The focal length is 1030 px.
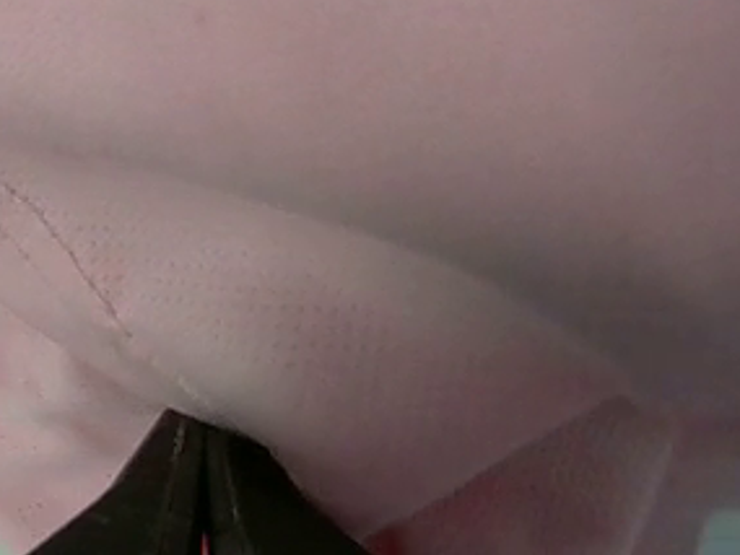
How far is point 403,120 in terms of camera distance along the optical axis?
112mm

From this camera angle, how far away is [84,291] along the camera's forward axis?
135mm

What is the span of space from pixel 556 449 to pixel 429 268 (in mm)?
29

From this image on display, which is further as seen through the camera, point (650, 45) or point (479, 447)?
point (479, 447)

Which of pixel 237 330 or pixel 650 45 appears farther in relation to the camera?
pixel 237 330

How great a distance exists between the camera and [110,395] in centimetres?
16.1

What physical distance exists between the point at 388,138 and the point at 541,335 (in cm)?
3.0

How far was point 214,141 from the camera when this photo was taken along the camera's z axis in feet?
0.393

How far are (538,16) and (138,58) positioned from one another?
4.5cm

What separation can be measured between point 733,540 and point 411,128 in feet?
0.211

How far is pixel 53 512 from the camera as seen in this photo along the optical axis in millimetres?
200

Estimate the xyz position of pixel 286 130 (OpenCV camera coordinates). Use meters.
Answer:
(-0.010, -0.017, 0.117)

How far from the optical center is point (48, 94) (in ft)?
0.403

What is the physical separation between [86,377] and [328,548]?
0.084m

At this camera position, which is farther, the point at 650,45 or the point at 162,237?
the point at 162,237

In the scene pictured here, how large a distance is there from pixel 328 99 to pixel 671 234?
38 mm

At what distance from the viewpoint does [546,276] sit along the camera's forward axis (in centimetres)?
11.8

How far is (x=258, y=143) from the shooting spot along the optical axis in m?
0.119

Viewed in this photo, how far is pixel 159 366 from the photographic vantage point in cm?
13.1

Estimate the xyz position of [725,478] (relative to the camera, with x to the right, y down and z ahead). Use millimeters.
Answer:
(41, 24, 127)

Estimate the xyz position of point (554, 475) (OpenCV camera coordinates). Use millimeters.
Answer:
(22, 25, 132)
